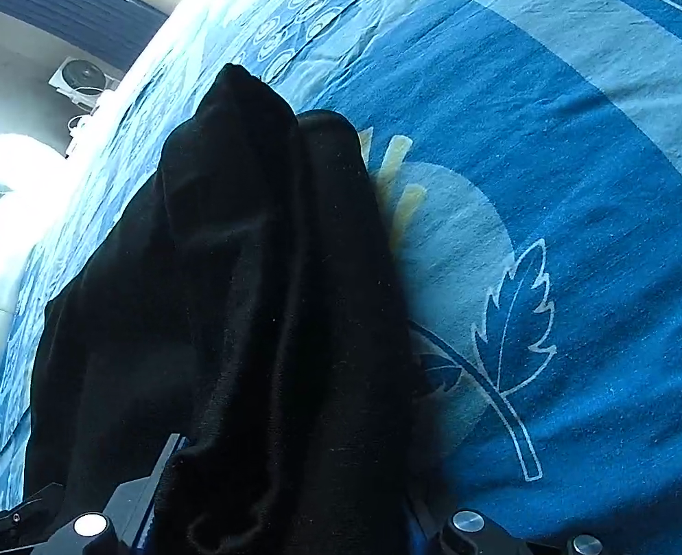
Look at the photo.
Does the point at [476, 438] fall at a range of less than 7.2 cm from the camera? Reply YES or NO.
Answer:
NO
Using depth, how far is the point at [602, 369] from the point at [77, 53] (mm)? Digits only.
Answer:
3470
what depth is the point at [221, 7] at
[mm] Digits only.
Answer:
554
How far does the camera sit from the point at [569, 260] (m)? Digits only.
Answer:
0.095
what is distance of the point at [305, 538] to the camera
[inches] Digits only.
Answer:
3.5
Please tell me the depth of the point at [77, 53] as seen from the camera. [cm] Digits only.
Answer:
236.1
